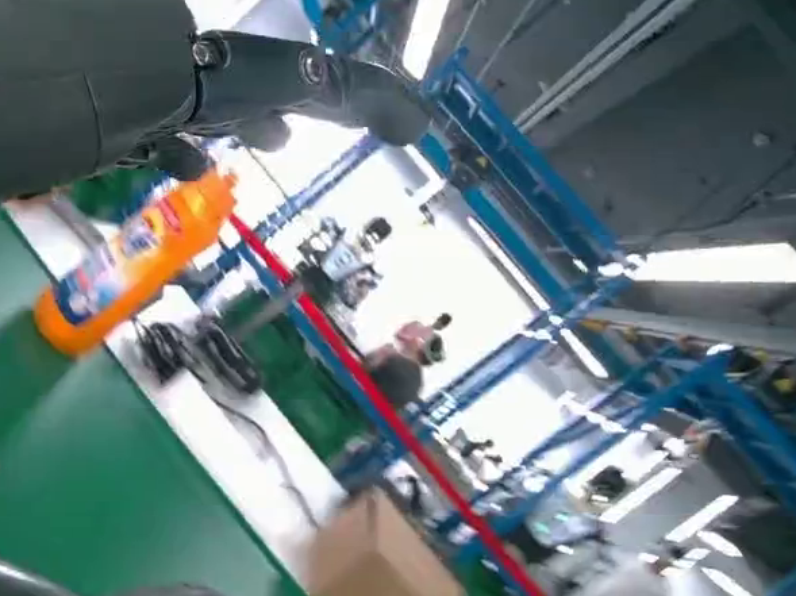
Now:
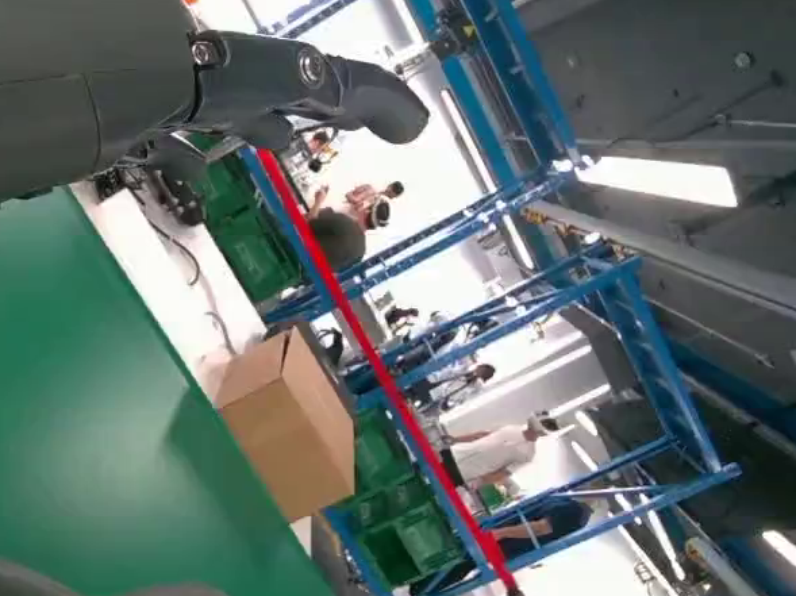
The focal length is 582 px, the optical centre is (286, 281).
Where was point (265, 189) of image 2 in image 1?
[315, 341]
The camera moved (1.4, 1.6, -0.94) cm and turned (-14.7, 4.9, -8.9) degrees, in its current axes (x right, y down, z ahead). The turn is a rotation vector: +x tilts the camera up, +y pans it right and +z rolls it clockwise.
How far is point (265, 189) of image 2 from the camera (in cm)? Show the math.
Match in image 1: (315, 341)
Lens distortion: small
Without the rotation = (315, 341) rotated by (14.7, -4.9, 8.9) degrees = (267, 191)
Disparity in x = 267 - 265 = 2 px, too small to triangulate
Depth by eye ≈ 242.3 cm
